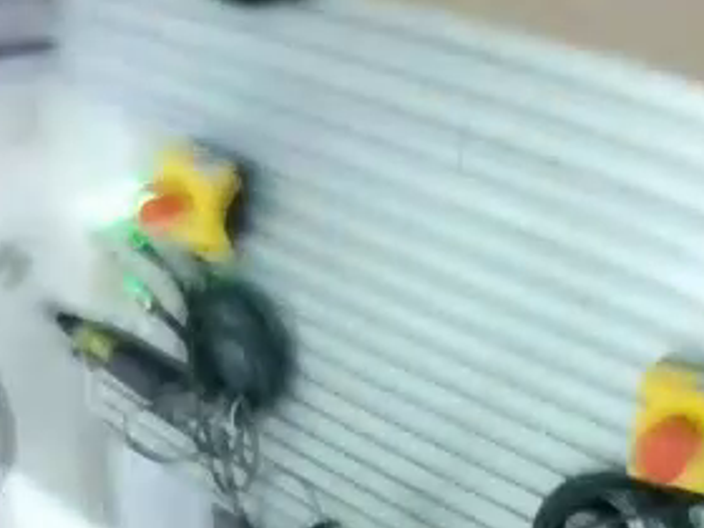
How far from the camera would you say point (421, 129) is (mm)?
724 mm
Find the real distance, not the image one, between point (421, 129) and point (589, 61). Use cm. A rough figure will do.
16 cm
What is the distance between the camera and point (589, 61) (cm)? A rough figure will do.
62 cm
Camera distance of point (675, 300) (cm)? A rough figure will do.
62 cm
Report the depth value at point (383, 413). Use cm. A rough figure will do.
84 cm
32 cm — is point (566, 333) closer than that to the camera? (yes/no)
no
